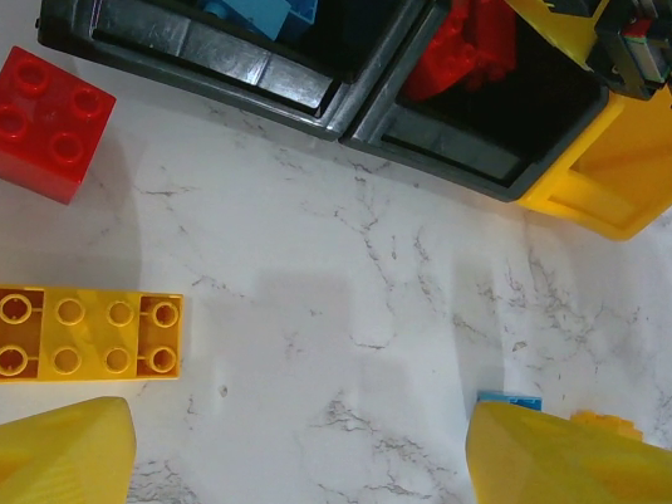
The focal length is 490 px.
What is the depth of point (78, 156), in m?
0.148
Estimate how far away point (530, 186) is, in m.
0.269
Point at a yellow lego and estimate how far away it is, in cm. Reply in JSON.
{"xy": [82, 334], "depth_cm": 16.6}
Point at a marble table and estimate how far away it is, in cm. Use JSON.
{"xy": [373, 299], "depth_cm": 25.6}
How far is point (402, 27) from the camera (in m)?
0.182
